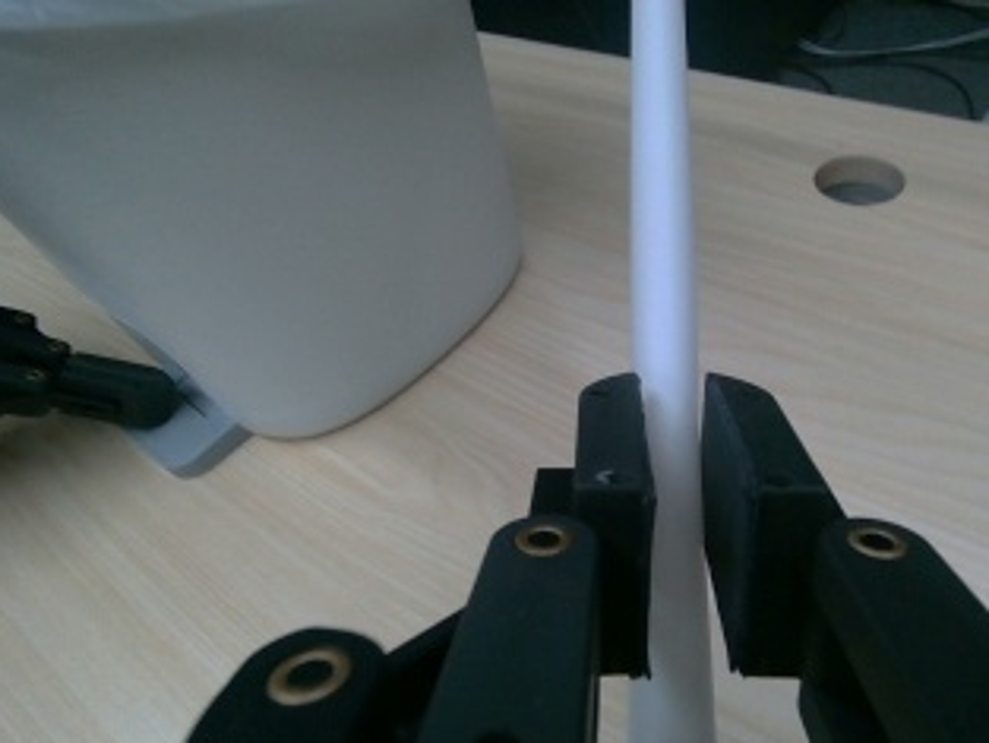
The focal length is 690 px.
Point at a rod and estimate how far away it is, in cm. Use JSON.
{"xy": [668, 270], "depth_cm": 12.3}
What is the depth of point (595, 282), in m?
0.353
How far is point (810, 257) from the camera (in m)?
0.348
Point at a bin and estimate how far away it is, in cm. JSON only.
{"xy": [251, 207], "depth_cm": 22.6}
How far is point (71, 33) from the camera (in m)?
0.169
